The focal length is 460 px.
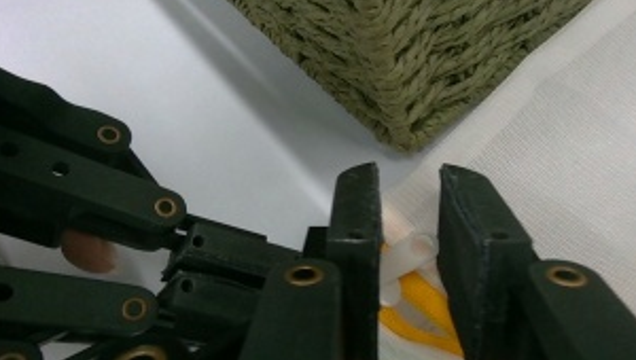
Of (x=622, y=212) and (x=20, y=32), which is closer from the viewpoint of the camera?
(x=622, y=212)

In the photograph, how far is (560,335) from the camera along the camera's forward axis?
0.182 ft

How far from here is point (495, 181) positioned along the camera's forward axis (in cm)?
12.6

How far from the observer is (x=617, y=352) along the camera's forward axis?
0.051 m

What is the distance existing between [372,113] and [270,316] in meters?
0.097

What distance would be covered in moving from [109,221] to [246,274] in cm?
3.6

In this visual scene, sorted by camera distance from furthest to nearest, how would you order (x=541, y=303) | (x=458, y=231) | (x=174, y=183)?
1. (x=174, y=183)
2. (x=458, y=231)
3. (x=541, y=303)

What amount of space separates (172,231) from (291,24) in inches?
3.32

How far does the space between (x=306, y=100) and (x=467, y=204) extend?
11.0 centimetres

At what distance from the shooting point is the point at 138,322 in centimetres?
10.3

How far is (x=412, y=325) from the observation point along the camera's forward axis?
112mm

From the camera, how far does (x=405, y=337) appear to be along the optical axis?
0.119 meters

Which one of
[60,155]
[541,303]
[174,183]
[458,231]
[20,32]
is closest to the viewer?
[541,303]

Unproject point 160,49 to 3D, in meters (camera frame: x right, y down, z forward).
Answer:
(-0.072, -0.061, 0.222)

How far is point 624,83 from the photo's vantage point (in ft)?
0.454

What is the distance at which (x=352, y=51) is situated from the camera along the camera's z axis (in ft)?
0.435

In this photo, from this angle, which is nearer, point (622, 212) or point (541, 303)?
point (541, 303)

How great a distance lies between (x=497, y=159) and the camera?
13.0cm

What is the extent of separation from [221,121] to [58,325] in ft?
0.356

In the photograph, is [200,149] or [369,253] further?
[200,149]

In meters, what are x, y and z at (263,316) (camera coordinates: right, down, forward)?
(-0.007, 0.018, 0.062)

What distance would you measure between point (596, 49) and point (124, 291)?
157mm

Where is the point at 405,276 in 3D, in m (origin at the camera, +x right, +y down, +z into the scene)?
(0.022, 0.024, 0.112)
